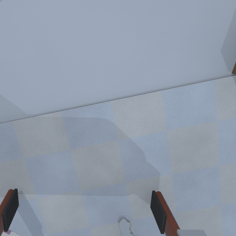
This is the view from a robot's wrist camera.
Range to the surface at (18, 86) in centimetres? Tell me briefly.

Looks like 13.6 centimetres.

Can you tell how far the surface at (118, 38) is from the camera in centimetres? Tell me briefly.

Roughly 13.7 centimetres from the viewpoint.

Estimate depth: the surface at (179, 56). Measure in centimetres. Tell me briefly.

It's 14.5 centimetres away.

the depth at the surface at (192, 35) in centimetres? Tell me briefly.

About 14.3 centimetres.

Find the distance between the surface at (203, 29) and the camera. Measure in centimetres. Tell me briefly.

I'd estimate 14.3 centimetres.

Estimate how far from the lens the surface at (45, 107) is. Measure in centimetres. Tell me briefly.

I'd estimate 14.2 centimetres.

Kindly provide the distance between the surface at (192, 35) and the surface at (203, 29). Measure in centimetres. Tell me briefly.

Approximately 0.7 centimetres.

